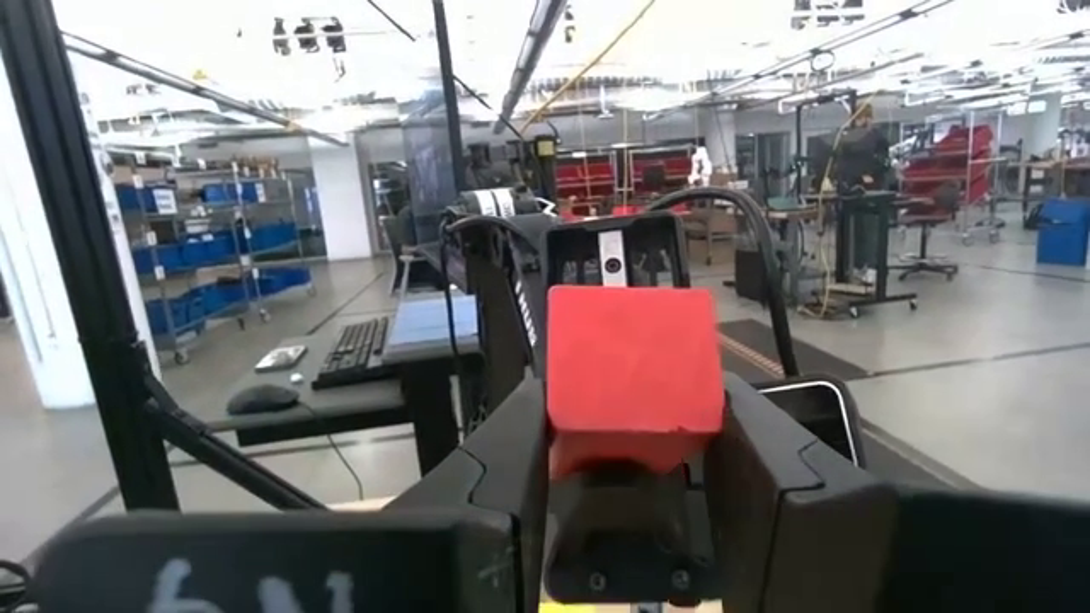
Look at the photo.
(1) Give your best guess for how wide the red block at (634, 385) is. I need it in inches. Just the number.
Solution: 1
